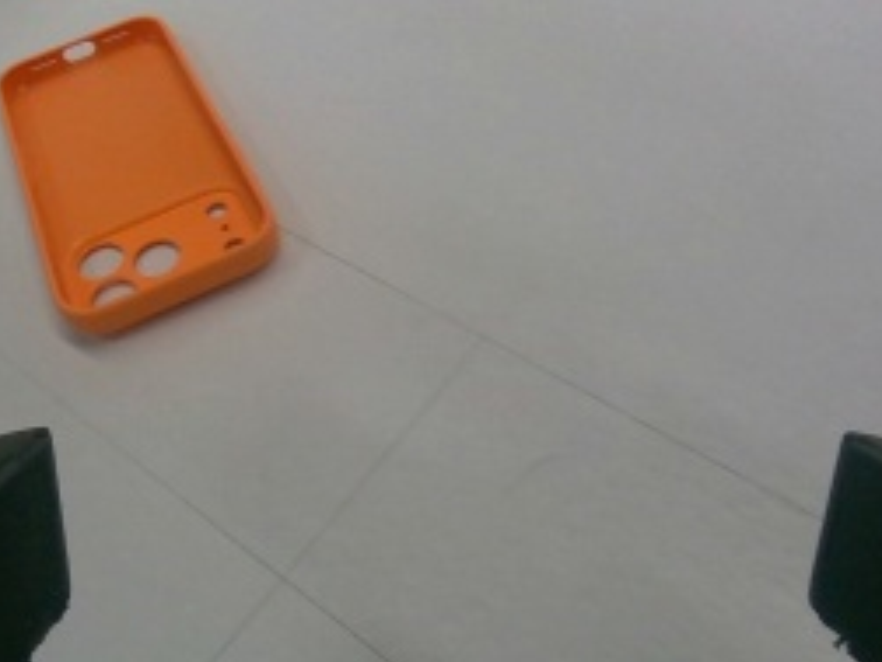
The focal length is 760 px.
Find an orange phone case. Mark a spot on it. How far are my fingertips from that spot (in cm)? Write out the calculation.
Where the fingertips would meet: at (426, 460), depth ≈ 11.2 cm
Orange phone case: at (152, 218), depth ≈ 27.0 cm
Ahead = object depth − fingertip depth = 27.0 − 11.2 = 15.8 cm
Right of the fingertips ≈ -8.5 cm
Down from the fingertips ≈ -7.7 cm
Straight-line distance = √(ahead² + right² + down²) = √(15.8² + (-8.5)² + (-7.7)²) = 19.5 cm
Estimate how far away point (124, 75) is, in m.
0.313
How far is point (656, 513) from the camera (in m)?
0.197
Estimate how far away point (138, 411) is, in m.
0.233
